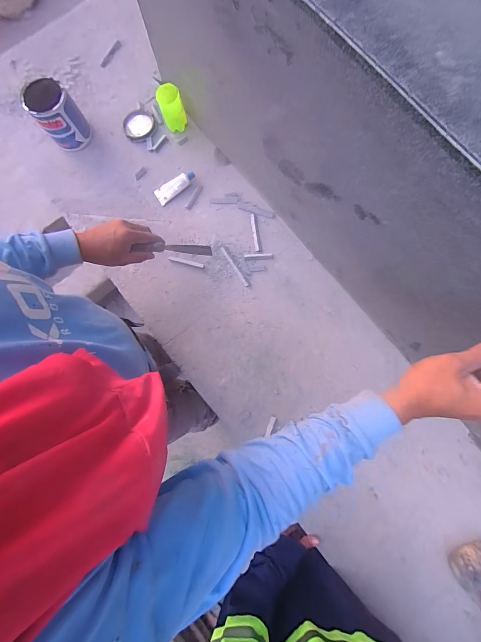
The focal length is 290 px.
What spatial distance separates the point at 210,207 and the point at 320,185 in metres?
0.334

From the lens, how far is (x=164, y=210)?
0.751 meters

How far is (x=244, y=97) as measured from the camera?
52.6cm

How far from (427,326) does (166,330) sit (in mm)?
548

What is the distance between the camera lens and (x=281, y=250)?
70.5cm

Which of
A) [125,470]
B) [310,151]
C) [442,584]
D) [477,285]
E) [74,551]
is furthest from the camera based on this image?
[442,584]

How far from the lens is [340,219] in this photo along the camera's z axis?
0.517 m

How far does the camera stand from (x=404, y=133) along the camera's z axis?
0.987 ft

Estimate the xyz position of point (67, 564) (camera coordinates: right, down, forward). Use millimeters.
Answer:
(-91, 129, 160)

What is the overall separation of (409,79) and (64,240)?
0.503m

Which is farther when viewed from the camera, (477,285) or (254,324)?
(254,324)

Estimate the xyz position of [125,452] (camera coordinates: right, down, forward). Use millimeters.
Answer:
(-82, 94, 213)

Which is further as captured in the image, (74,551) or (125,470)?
(125,470)

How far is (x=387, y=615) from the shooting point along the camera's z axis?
0.592 meters

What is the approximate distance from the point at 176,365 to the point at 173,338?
66 mm

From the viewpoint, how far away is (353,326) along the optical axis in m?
0.671

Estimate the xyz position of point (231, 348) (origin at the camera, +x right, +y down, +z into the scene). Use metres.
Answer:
(-0.020, 0.064, 0.694)

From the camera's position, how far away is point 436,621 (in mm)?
590

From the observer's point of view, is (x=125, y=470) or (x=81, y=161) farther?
(x=81, y=161)

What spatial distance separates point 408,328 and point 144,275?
0.607 m

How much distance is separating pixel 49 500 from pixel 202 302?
56.8 centimetres

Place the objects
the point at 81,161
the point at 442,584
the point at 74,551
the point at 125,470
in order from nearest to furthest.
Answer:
1. the point at 74,551
2. the point at 125,470
3. the point at 442,584
4. the point at 81,161

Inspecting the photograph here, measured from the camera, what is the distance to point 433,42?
0.278m
